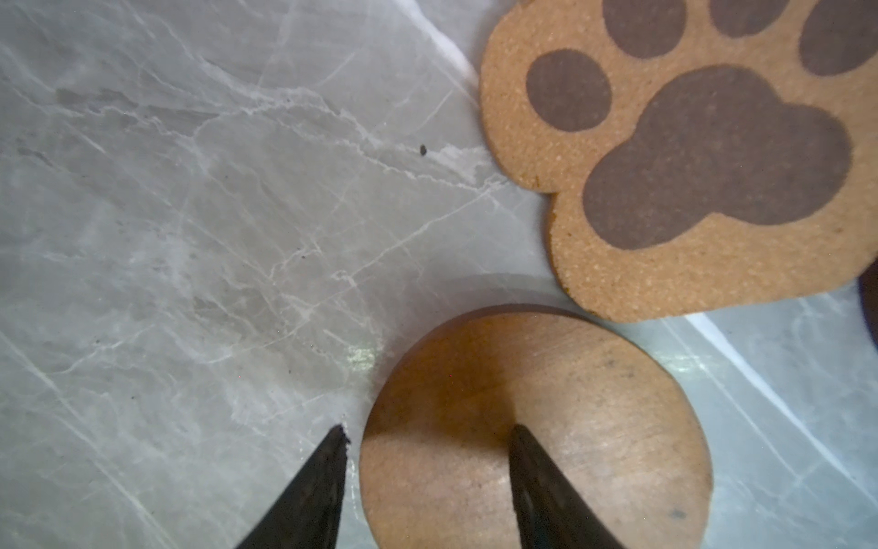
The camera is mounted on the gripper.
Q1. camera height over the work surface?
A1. about 4.1 inches

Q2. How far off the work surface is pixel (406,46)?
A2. about 0.0 inches

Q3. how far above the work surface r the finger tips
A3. about 0.7 inches

